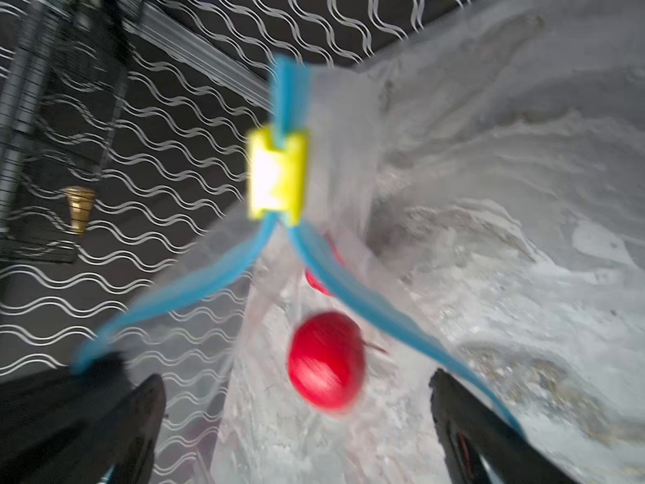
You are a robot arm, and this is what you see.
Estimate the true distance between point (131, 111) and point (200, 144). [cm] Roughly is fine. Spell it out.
Twelve centimetres
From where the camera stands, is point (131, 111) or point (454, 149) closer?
Point (454, 149)
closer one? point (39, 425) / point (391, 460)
Point (39, 425)
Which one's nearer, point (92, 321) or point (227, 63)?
Point (92, 321)
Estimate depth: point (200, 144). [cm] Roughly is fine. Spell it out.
Fifty-two centimetres
